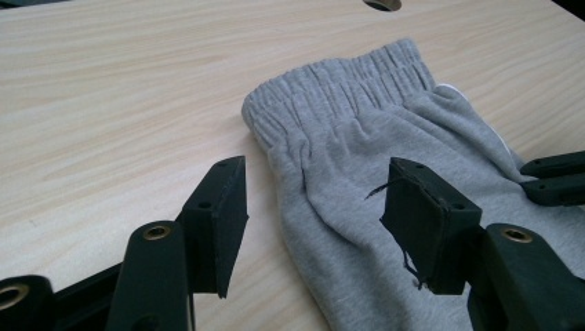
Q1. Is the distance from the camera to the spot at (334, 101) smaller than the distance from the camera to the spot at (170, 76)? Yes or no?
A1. yes

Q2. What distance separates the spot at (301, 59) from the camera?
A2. approx. 0.265 metres

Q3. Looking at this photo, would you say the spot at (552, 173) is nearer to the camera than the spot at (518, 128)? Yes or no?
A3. yes

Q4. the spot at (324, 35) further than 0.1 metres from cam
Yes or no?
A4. yes

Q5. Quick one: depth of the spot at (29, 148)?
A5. approx. 0.184 metres

